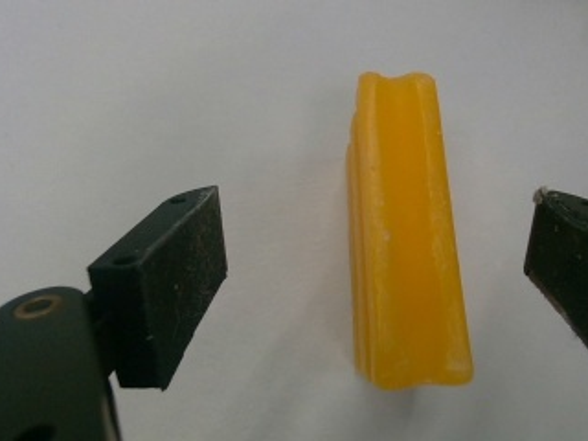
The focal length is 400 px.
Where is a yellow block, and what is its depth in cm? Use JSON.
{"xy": [412, 340], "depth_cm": 12.1}
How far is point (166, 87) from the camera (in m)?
0.21
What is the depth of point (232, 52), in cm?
22.3
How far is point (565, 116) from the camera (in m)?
0.23
